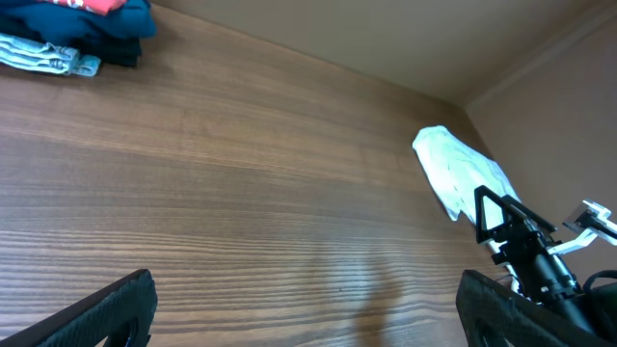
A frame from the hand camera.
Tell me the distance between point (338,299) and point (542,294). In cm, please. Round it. 26 centimetres
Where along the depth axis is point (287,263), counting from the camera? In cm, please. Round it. 46 centimetres
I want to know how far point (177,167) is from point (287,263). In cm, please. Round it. 21 centimetres
